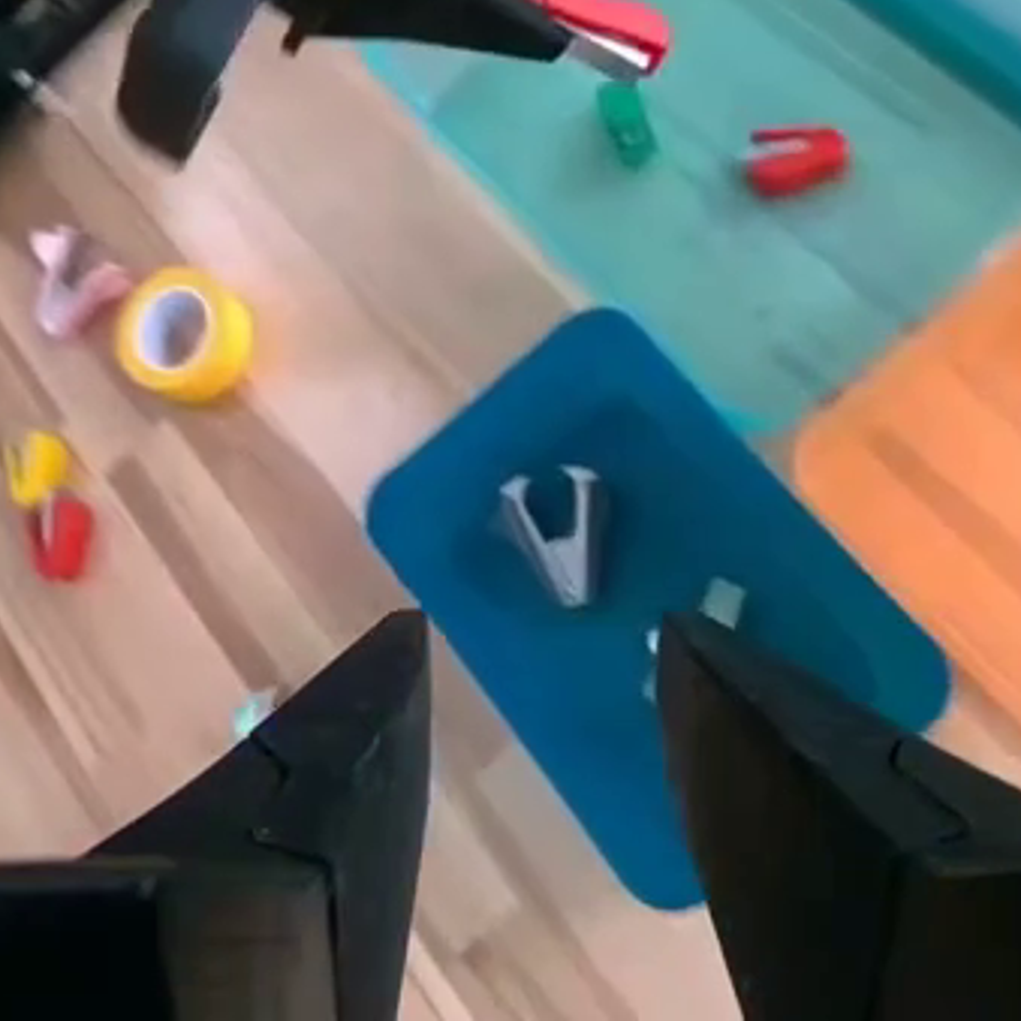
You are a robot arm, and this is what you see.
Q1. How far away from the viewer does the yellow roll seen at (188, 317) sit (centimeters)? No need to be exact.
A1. 49 centimeters from the camera.

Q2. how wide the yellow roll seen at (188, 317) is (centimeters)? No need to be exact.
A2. About 7 centimeters, judging by the image.

